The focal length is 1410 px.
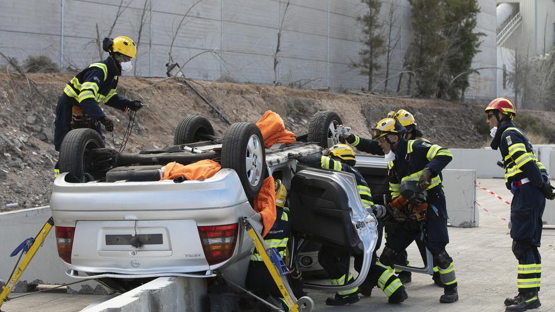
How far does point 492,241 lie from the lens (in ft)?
70.2

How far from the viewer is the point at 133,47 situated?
50.2 ft

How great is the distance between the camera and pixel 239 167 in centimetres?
1060

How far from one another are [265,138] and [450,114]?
56.6m

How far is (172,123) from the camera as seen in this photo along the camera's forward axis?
3428cm

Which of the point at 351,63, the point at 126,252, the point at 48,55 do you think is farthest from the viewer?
the point at 351,63

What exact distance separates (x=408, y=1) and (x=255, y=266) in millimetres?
61958

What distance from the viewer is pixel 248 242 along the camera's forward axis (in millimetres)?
10844

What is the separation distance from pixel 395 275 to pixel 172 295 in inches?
205

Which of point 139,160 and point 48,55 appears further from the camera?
point 48,55

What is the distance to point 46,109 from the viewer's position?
28.5 metres

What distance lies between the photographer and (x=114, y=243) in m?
10.3

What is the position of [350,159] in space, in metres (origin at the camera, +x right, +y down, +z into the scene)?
(0.73, 0.04, 14.08)

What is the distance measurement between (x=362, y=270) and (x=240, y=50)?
37.0 meters

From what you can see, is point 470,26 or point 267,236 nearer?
point 267,236

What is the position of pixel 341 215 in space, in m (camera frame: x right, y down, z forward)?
(0.55, 0.51, 11.98)

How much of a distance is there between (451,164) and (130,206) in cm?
3579

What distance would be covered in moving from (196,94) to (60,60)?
4.81 meters

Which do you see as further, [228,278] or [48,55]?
[48,55]

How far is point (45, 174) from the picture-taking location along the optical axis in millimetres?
24844

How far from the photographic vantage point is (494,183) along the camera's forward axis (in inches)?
1672

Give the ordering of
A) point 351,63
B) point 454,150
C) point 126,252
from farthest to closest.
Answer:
point 351,63 → point 454,150 → point 126,252

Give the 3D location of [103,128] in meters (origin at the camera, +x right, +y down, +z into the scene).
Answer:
(-3.69, -0.57, 29.70)
